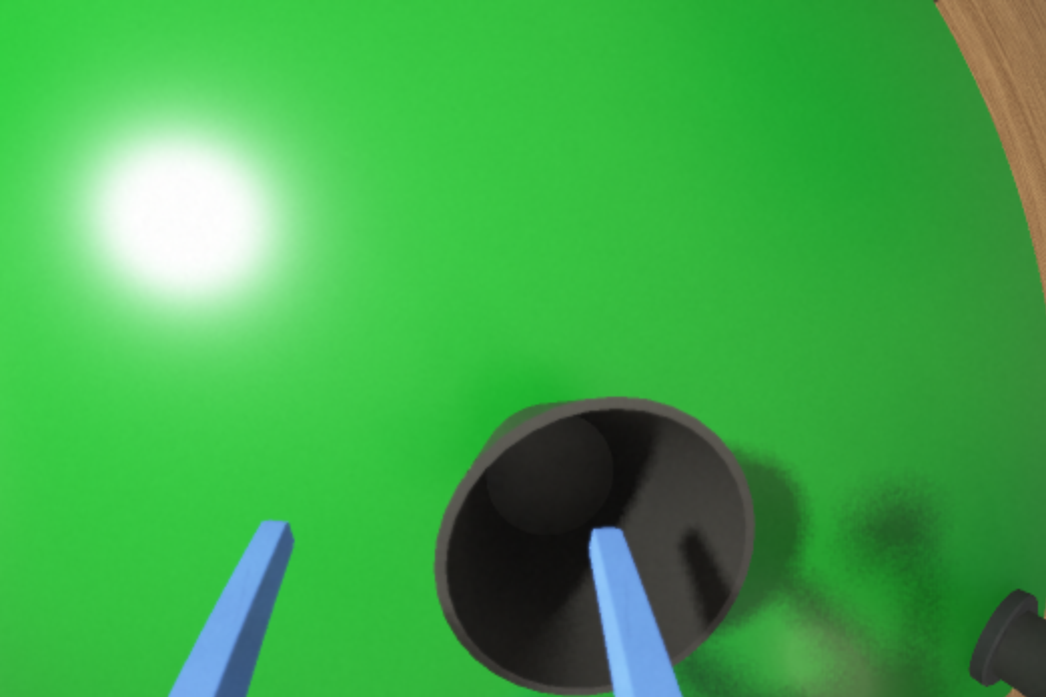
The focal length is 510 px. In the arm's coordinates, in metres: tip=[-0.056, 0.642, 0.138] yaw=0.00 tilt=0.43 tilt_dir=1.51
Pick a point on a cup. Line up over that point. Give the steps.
Cup: pixel (550, 517)
Spot straight below the gripper: (452, 443)
Error right in the image ≈ 0.043 m
Error up in the image ≈ -0.033 m
Image right, in the arm's axes = (cos(yaw), sin(yaw)) = (cos(0.00), sin(0.00)) = (1.000, 0.000)
Image up, in the arm's axes = (-sin(yaw), cos(yaw)) = (0.000, 1.000)
Move = error right * image right + error up * image up = 0.043 * (1.000, 0.000) + (-0.033) * (0.000, 1.000) = (0.043, -0.033) m
Target = tip + move = (-0.056, 0.642) + (0.043, -0.033) = (-0.013, 0.609) m
Length of the move = sqrt(0.043^2 + (-0.033)^2) = 0.054 m
Lined up to begin with (within 0.02 m)? 0.054 >= 0.02, so no
